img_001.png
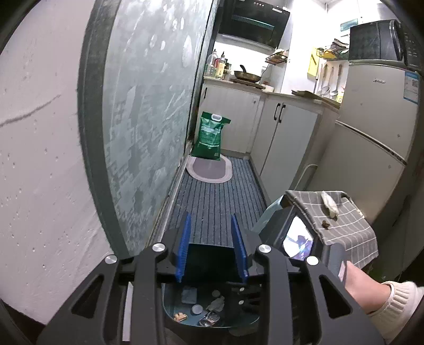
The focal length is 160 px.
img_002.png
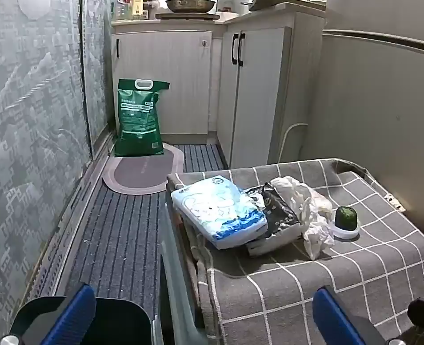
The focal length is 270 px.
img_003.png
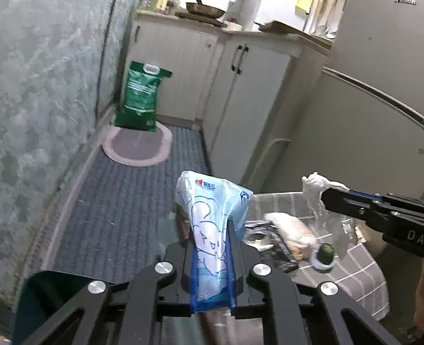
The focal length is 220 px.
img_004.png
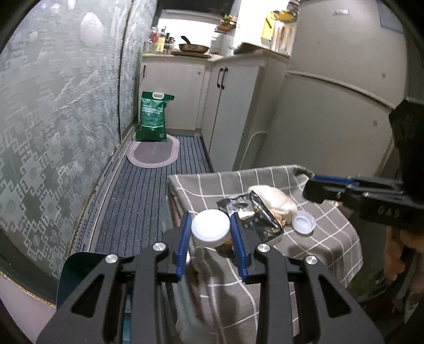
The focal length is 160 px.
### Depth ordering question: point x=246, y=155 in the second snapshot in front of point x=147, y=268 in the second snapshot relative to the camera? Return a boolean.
false

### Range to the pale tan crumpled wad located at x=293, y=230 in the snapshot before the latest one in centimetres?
~26.9 cm

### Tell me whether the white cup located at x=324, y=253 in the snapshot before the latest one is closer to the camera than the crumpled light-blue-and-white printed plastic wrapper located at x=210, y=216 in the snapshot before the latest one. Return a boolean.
false

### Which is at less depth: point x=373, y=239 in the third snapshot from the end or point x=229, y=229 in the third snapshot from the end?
point x=229, y=229 in the third snapshot from the end

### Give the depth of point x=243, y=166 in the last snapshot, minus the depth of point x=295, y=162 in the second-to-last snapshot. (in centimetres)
8.7 cm

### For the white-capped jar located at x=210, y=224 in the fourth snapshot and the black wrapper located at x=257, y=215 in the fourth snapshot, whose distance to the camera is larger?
the black wrapper

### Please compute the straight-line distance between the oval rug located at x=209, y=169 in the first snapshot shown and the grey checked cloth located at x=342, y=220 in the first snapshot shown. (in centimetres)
~110.4 cm

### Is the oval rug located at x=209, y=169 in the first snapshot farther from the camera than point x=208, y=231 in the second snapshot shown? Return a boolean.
true

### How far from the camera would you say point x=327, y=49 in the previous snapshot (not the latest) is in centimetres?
~49.3 cm

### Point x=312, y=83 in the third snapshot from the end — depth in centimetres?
~61.7 cm

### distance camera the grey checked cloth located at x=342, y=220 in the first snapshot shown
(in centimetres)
~32.0 cm

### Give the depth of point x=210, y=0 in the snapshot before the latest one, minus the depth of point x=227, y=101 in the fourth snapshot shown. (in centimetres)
60.3 cm

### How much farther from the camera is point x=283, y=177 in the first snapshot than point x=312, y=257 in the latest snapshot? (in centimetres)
79.9 cm

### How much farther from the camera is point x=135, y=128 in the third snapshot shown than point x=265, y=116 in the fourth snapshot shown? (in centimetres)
78.2 cm

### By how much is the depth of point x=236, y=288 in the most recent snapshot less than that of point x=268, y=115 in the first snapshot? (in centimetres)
112.6 cm

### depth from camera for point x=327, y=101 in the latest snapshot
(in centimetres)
~27.2 cm

